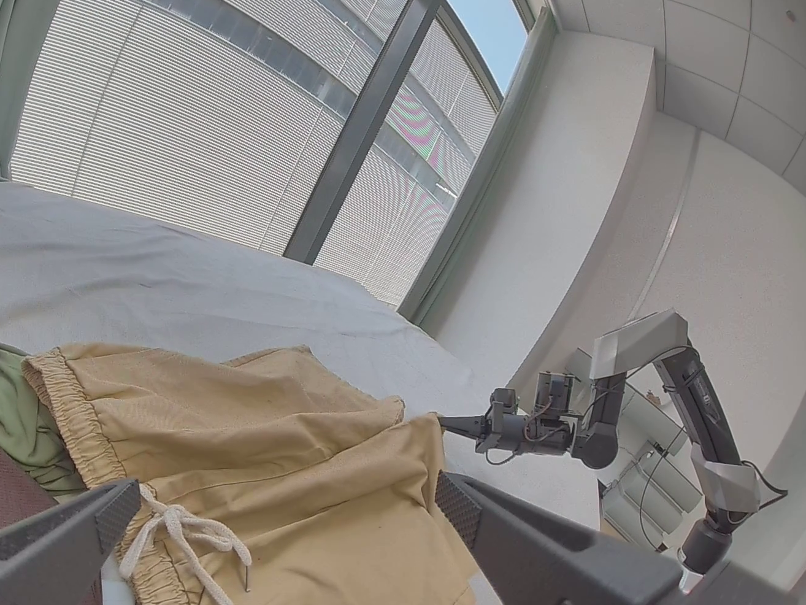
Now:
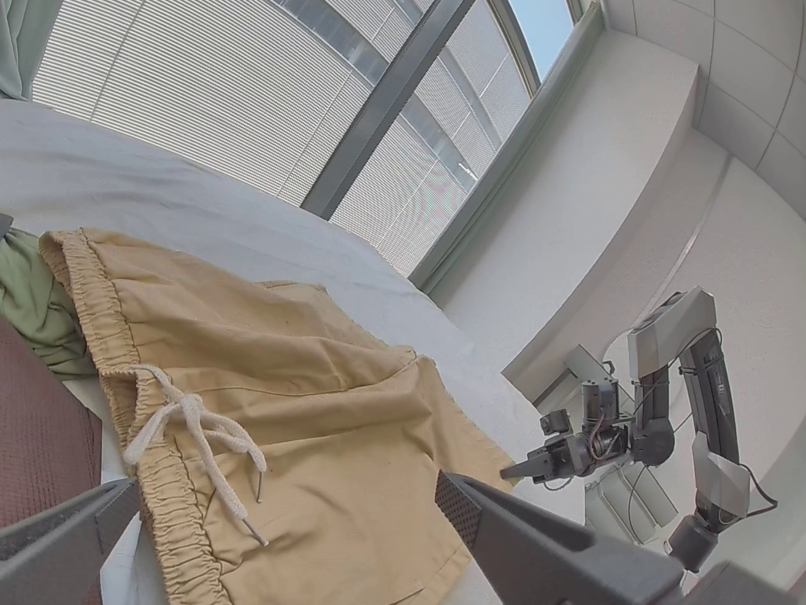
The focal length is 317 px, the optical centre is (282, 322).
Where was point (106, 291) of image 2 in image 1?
[86, 414]
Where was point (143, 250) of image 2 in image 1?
[121, 355]
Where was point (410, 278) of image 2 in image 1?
[401, 308]
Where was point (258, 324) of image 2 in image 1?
[239, 410]
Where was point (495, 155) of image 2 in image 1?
[470, 171]
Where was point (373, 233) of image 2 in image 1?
[362, 262]
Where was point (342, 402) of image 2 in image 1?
[326, 479]
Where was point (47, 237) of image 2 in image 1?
[27, 363]
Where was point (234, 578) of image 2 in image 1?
out of view
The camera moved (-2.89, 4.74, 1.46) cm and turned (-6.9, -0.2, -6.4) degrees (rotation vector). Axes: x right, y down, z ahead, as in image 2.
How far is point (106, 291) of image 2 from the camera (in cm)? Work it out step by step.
Same point in image 1: (86, 414)
Lens distortion: too large to triangulate
Depth ≈ 19.9 cm
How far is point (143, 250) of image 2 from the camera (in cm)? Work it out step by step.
Same point in image 1: (121, 355)
Lens distortion: too large to triangulate
Depth ≈ 27.9 cm
